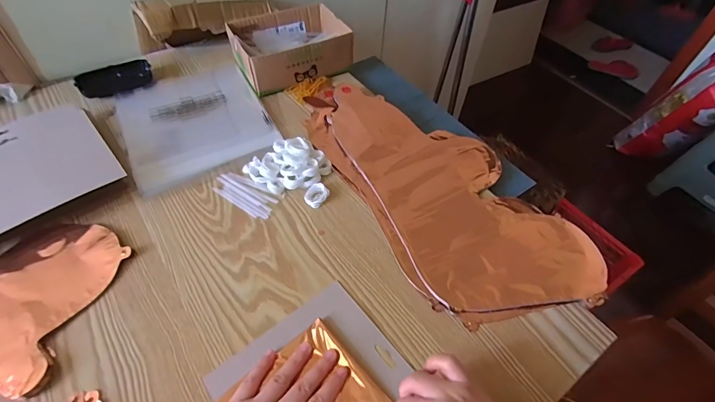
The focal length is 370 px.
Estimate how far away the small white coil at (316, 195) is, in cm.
49.0
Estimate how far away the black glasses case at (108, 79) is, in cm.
62.5
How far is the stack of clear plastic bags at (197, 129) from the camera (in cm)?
58.0
